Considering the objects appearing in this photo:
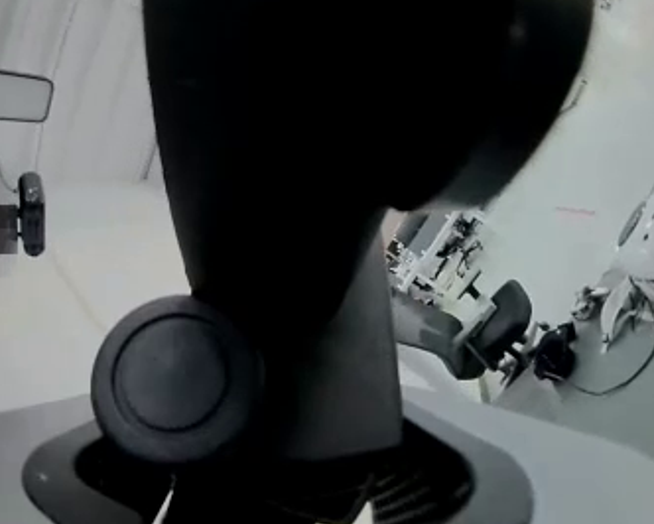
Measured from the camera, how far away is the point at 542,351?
112.2 centimetres

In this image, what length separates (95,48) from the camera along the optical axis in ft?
3.450

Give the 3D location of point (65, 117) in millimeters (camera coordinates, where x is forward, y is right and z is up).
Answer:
(1144, -1414, 792)

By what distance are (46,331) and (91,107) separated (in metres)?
1.338

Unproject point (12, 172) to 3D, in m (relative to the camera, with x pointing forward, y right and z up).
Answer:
(1.031, -1.677, 0.465)

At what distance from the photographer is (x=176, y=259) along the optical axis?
1.400 metres

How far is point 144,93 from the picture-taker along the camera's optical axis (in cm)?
150.4

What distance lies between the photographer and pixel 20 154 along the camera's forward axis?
102.3 centimetres

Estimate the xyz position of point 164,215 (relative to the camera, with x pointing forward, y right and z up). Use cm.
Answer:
(168.8, -102.3, 28.7)

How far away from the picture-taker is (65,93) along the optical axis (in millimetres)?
1067

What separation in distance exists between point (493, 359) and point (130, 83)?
2.558 m

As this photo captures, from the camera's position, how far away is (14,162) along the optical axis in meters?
1.012

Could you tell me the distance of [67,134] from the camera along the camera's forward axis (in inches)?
47.88

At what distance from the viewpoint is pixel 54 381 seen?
0.612 m
